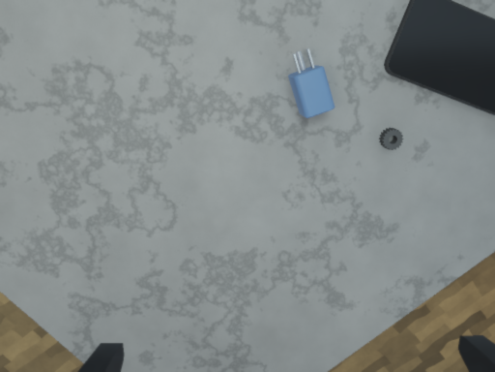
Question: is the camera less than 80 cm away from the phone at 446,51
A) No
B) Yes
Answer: B

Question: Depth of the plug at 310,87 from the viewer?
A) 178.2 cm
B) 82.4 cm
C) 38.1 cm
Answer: C

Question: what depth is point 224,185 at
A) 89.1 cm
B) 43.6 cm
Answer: B

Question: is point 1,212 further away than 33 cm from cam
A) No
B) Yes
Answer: B

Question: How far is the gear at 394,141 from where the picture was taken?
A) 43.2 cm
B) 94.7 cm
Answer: A

